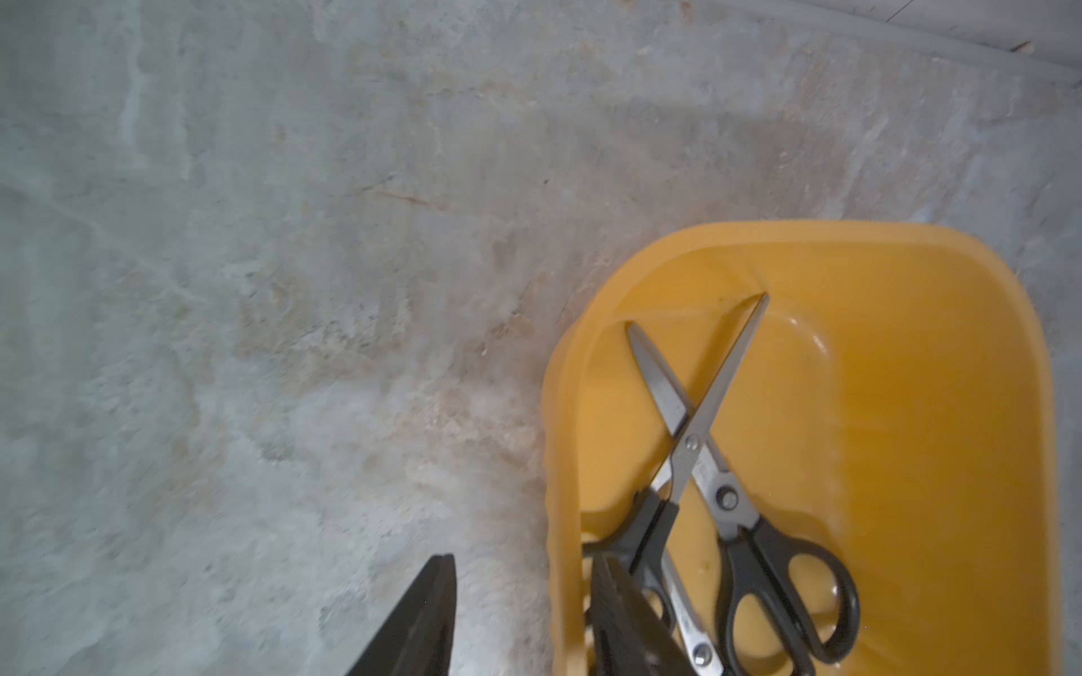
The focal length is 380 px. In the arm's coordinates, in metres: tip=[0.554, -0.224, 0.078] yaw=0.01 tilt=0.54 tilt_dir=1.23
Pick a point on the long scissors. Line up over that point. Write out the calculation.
Long scissors: pixel (761, 552)
Where the gripper would land: (498, 488)
Offset right in the picture ~ 0.111 m
Offset up in the picture ~ -0.029 m
Picture right, in the arm's axes = (cos(yaw), sin(yaw)) = (cos(0.01), sin(0.01)) = (1.000, 0.010)
Picture up, in the arm's axes = (-sin(yaw), cos(yaw)) = (-0.010, 1.000)
Move = offset right * picture right + offset up * picture up = 0.111 * (1.000, 0.010) + (-0.029) * (-0.010, 1.000) = (0.111, -0.028) m
New position = tip + move = (0.554, -0.224) + (0.111, -0.028) = (0.665, -0.252) m
Distance to move = sqrt(0.111**2 + (-0.028)**2) = 0.114 m
Lined up before the move (within 0.02 m)? 0.114 >= 0.02, so no
